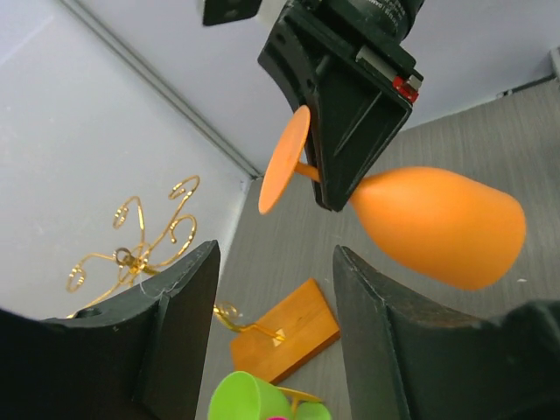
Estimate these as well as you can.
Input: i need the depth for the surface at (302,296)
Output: 61.4 cm.
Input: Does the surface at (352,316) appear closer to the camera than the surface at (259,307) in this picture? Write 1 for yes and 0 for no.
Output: 1
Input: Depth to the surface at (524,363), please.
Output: 3.9 cm.
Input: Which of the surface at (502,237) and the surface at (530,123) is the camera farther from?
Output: The surface at (530,123).
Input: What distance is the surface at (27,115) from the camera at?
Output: 60.2 cm.
